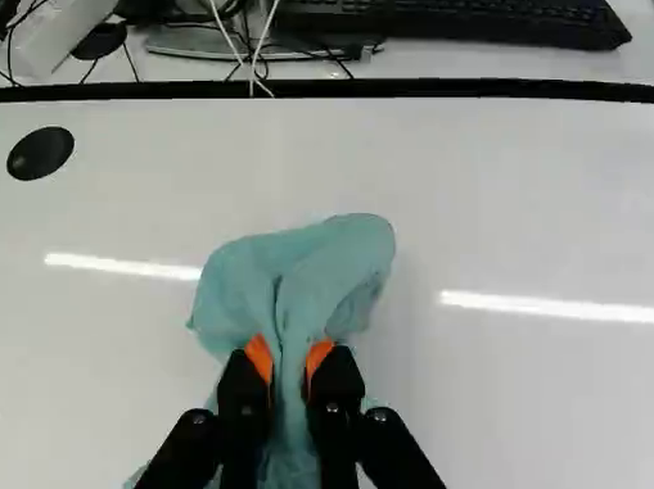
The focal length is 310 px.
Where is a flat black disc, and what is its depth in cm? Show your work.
Position in the image: (41, 152)
Endpoints: (7, 170), (72, 137)
Span in the image = √((72 − 7)² + (170 − 137)²) = 73 px
True span ≈ 9.2 cm
Depth = focal length × true span / span in the image = 310 × 9.2 / 73 = 39.1 cm
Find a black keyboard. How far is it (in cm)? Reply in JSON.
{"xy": [456, 14], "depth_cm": 37.2}
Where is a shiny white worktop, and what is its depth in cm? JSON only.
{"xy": [532, 467], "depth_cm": 22.1}
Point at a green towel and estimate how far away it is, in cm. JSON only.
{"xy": [234, 293], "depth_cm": 15.5}
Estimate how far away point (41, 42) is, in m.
0.419
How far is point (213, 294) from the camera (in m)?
0.160
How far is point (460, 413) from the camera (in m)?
0.239
